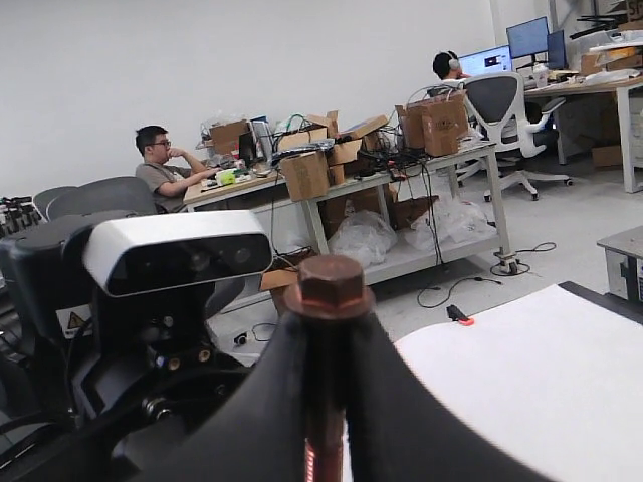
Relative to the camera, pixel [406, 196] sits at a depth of 10.1 feet.
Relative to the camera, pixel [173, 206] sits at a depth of 10.7 feet.
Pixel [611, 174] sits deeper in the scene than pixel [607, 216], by 2.4 feet.
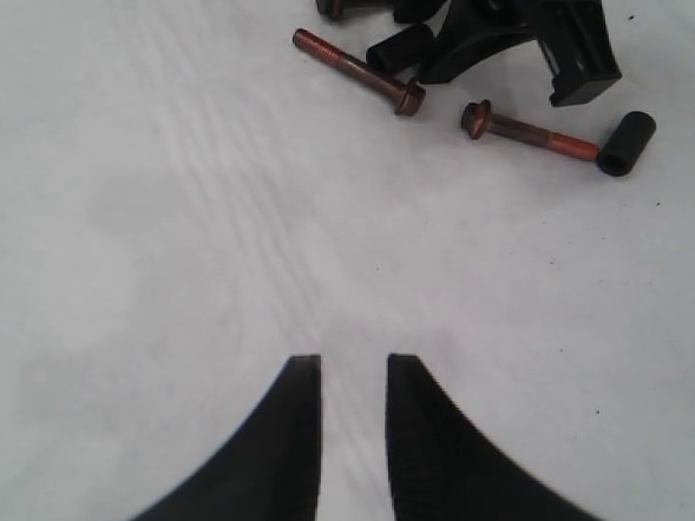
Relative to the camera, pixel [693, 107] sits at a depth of 1.1 feet.
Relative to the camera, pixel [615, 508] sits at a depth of 0.8 feet.
